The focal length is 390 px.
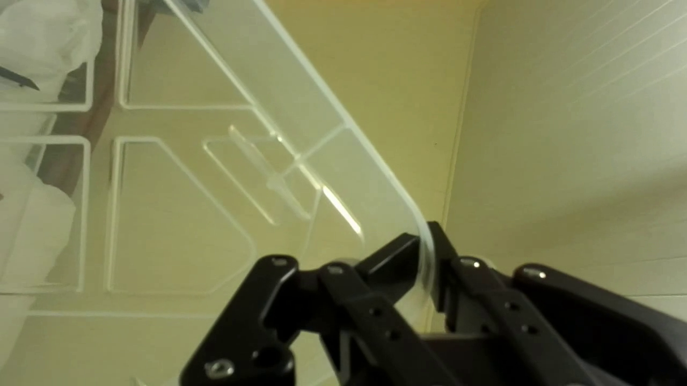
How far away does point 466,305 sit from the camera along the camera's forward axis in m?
0.116

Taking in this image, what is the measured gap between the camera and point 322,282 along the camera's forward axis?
11.8cm

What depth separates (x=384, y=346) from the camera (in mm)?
86

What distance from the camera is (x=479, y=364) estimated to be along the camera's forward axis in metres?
0.086

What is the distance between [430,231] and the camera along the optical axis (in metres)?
0.157

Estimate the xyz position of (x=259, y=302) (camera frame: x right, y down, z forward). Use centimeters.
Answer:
(-2.3, 2.9, 10.6)

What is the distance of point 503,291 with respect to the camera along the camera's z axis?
0.341 feet

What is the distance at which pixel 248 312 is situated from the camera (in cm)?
10.2

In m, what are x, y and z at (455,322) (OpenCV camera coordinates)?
(0.036, 0.041, 0.127)

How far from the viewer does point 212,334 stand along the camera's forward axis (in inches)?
3.64

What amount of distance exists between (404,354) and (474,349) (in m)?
0.019

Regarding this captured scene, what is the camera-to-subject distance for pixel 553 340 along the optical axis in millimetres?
84

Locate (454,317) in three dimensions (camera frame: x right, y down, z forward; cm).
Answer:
(3.5, 4.0, 12.8)

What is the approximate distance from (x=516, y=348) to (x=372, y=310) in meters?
0.033
